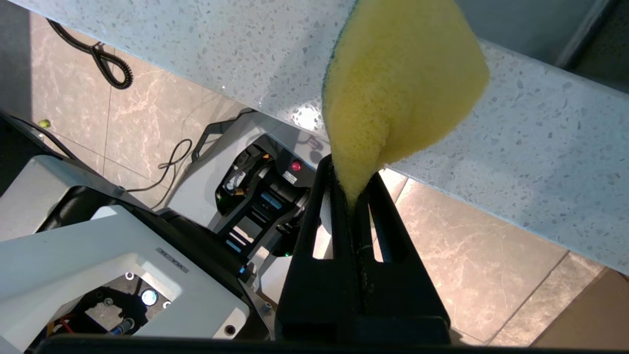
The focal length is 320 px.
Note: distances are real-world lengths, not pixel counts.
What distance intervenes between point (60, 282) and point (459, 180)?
28.6cm

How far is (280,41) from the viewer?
224mm

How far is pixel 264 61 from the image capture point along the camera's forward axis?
9.10 inches

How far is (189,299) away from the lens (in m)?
0.297

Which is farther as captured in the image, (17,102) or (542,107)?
(17,102)

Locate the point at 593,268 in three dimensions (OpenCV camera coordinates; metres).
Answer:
(0.920, 0.301, 1.041)

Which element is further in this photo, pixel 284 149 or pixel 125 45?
pixel 284 149

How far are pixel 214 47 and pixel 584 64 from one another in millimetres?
383

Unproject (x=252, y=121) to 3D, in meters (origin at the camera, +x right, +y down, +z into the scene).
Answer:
(-0.183, -0.163, 0.918)

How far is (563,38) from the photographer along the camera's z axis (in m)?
0.356

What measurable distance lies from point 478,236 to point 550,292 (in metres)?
0.322

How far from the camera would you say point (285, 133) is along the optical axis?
905 mm

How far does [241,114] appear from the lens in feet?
3.098

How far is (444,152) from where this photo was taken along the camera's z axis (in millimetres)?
220

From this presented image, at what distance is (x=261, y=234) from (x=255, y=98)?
705mm

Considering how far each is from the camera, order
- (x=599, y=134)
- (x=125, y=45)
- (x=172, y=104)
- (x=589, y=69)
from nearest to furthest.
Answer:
(x=599, y=134)
(x=125, y=45)
(x=589, y=69)
(x=172, y=104)

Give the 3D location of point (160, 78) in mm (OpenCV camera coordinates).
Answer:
(-596, -379, 1219)

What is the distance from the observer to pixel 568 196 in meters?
0.210

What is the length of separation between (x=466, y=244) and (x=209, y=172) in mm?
915

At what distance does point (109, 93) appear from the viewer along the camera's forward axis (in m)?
1.304

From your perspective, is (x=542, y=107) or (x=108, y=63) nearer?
(x=542, y=107)

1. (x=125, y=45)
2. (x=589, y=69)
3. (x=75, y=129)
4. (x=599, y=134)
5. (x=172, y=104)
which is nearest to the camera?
(x=599, y=134)

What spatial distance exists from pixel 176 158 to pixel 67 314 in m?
1.049
